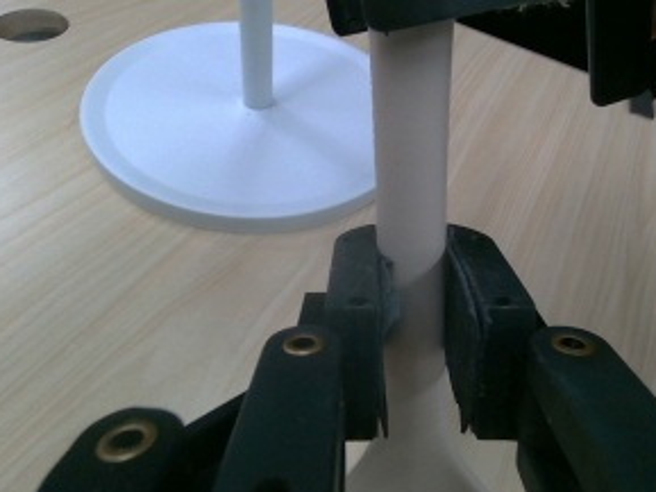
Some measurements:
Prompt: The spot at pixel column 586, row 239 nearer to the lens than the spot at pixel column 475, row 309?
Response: no

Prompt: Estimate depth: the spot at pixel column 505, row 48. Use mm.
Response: 421 mm from the camera.

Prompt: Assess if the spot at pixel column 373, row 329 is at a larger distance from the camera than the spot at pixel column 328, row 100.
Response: no

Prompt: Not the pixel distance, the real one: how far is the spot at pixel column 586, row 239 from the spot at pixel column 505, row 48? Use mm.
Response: 217 mm or so.

